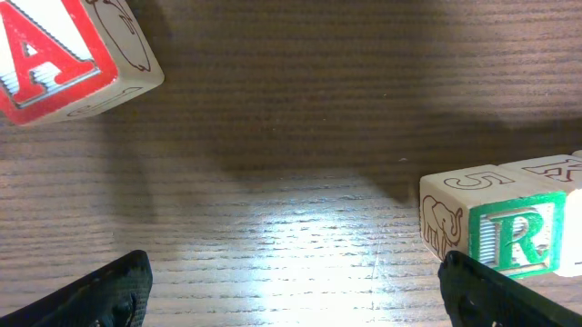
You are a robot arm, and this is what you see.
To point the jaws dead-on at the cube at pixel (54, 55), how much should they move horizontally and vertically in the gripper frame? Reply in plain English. That's 5.4 cm left and 6.5 cm up.
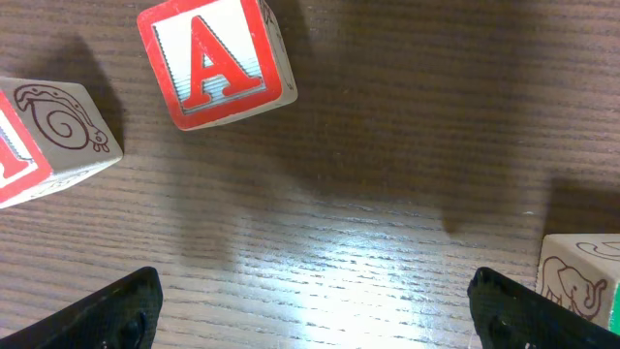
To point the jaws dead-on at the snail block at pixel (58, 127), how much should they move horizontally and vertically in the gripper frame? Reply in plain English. That's 7.5 cm left and 4.4 cm up.
